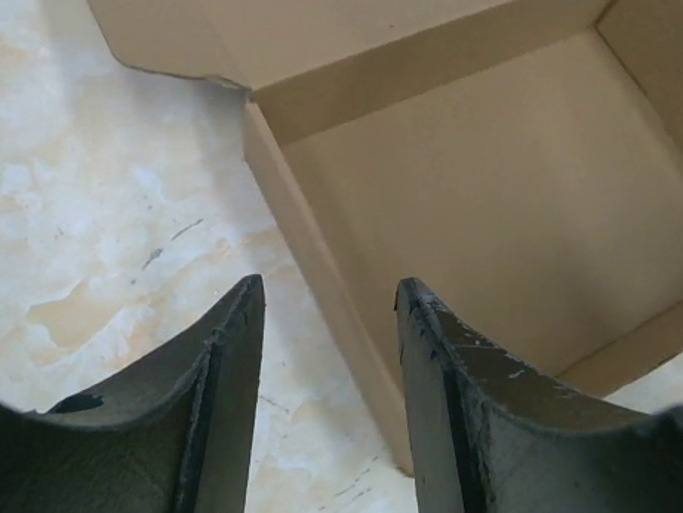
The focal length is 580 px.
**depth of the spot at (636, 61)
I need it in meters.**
0.362

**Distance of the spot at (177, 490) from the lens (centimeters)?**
7.3

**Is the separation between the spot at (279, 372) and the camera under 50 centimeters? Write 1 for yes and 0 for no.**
1

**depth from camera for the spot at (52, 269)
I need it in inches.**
11.2

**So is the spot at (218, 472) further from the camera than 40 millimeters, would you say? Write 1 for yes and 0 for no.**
1

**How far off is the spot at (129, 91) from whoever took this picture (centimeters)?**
31.5

